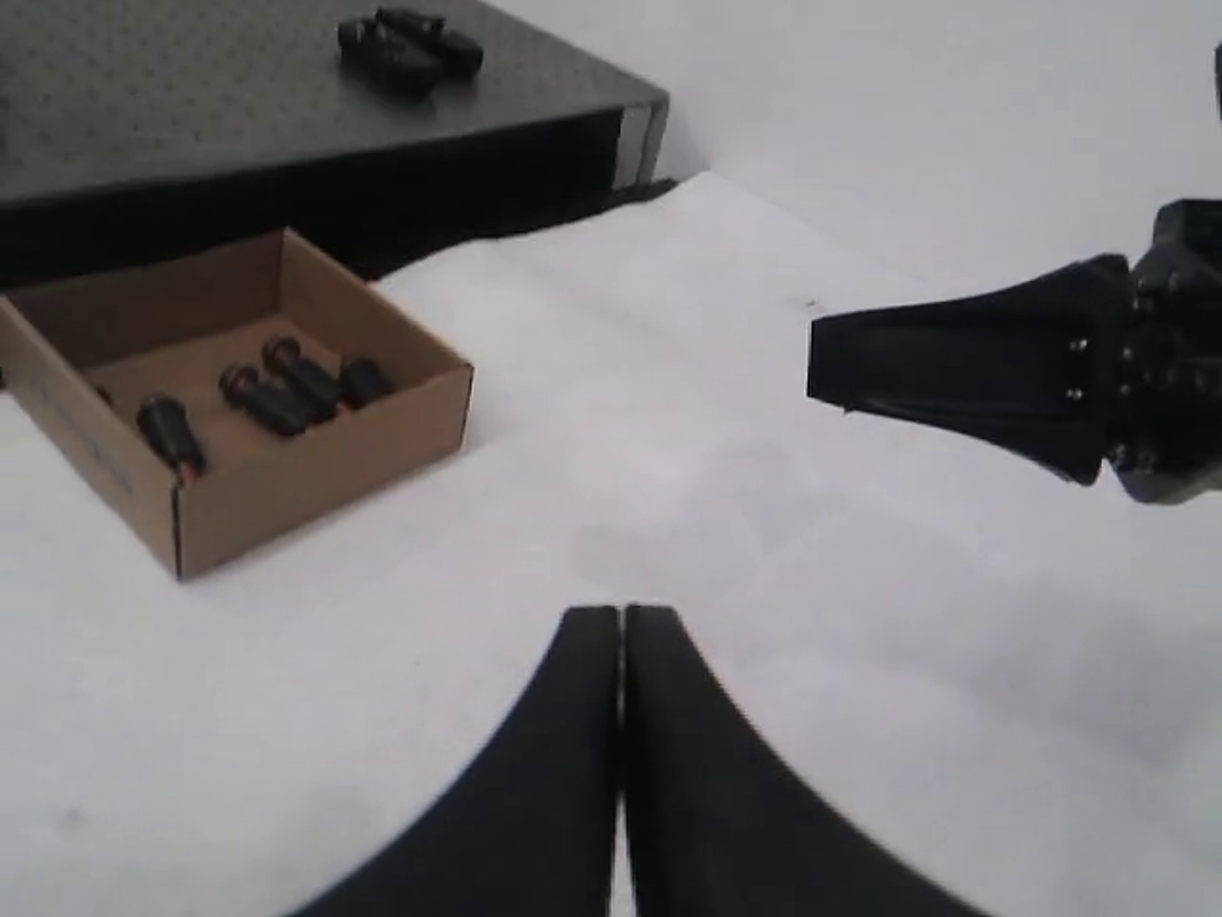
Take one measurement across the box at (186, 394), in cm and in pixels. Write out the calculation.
Actual size ≈ 15.8 cm
Edge pixels: (64, 453), (382, 300)
Apparent size = √((382 − 64)² + (453 − 300)²) = 353 px
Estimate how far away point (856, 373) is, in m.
0.245
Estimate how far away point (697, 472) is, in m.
0.507
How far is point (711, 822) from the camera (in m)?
0.071
